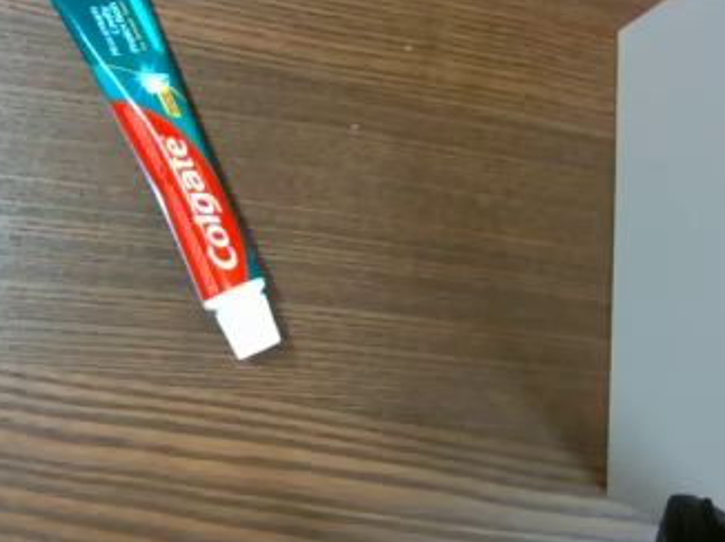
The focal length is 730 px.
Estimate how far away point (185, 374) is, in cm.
25.0
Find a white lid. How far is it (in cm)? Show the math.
Position in the image: (239, 307)
Opposite edges: (232, 289), (262, 349)
Apparent span = √((262 - 232)² + (349 - 289)²) = 67 px
Real span ≈ 2.2 cm
Distance from the camera = focal length × real span / apparent span = 730 × 2.2 / 67 = 24.0 cm
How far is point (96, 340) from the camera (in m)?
0.246
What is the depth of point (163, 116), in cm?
23.6
